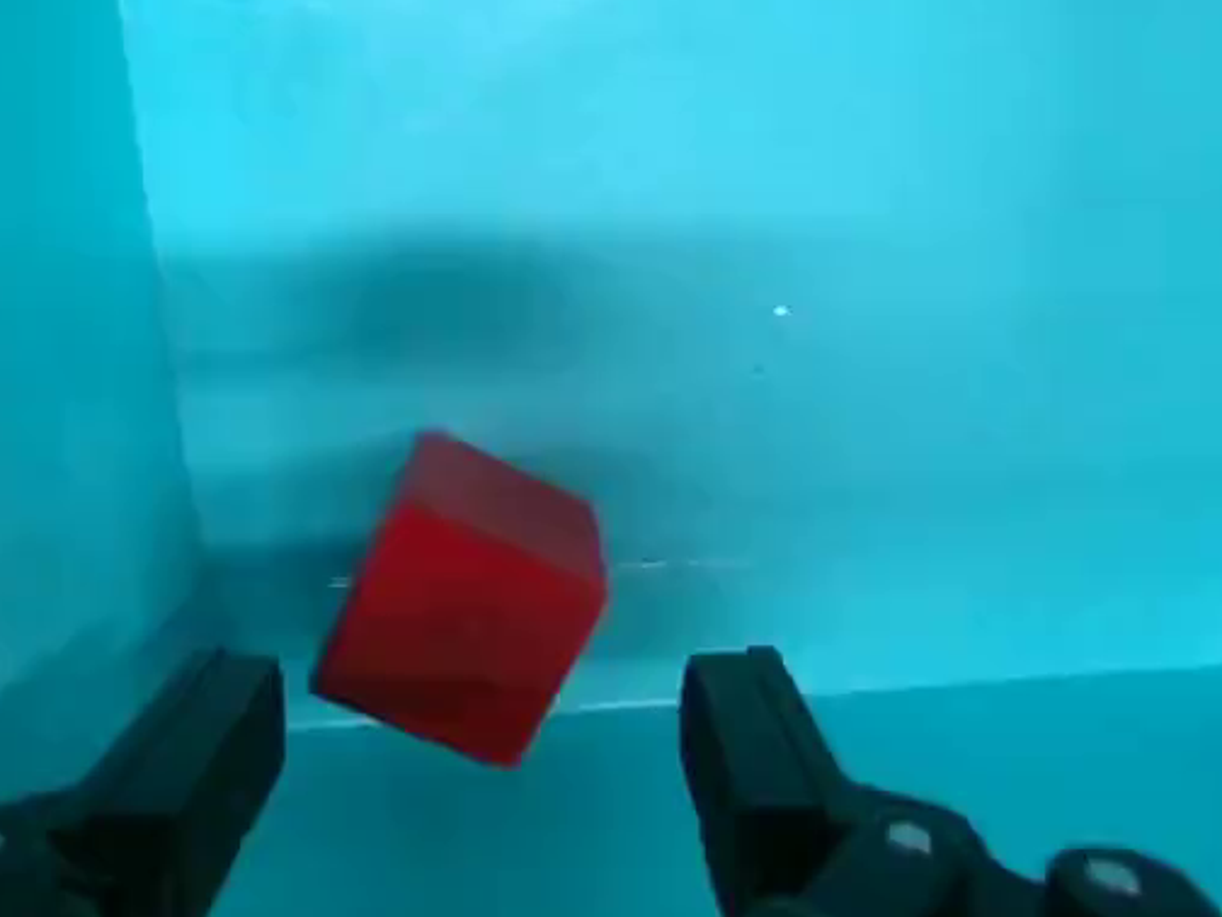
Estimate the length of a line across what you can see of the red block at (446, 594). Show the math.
True size ≈ 4.7 cm
Endpoints: (364, 557), (578, 655)
Apparent size = sqrt((578 - 364)^2 + (655 - 557)^2) = 235 px
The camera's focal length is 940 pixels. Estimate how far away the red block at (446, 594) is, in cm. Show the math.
Distance = focal length * true size / apparent size = 940 * 4.7 / 235 = 18.8 cm
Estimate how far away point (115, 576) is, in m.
0.189
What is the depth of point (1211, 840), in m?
0.221
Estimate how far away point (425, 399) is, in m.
0.231
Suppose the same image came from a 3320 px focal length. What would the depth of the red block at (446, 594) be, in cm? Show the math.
Distance = focal length * true size / apparent size = 3320 * 4.7 / 235 = 66.4 cm
